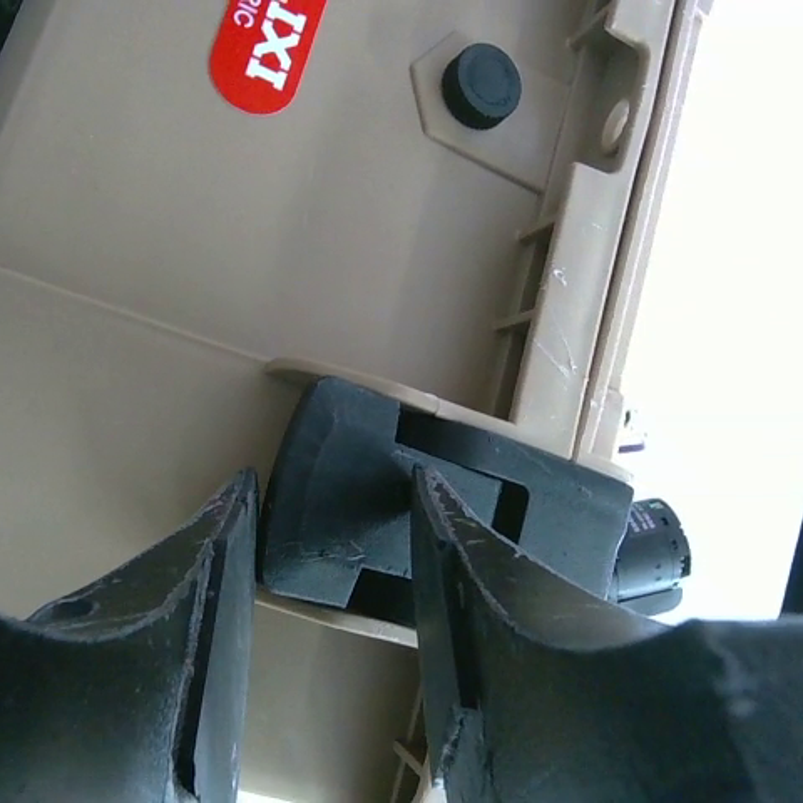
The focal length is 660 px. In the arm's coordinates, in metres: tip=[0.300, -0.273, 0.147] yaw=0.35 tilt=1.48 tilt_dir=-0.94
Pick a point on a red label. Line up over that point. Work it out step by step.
Red label: at (265, 37)
Going straight down, the gripper lands at: (335, 489)
Offset right in the picture: about 0.076 m, ignoring height (the point only appears left of the landing spot because of the viewpoint)
Offset up in the picture: about -0.083 m, ignoring height (the point only appears above the landing spot because of the viewpoint)
Picture right, in the arm's axes = (cos(yaw), sin(yaw)) = (cos(0.35), sin(0.35)) = (0.939, 0.343)
Picture up, in the arm's axes = (-sin(yaw), cos(yaw)) = (-0.343, 0.939)
Move = offset right * picture right + offset up * picture up = 0.076 * (0.939, 0.343) + (-0.083) * (-0.343, 0.939) = (0.100, -0.052) m
Target = tip + move = (0.300, -0.273) + (0.100, -0.052) = (0.400, -0.325) m
Length of the move = sqrt(0.100^2 + (-0.052)^2) = 0.113 m
Lined up to begin with (within 0.02 m)? 0.113 >= 0.02, so no
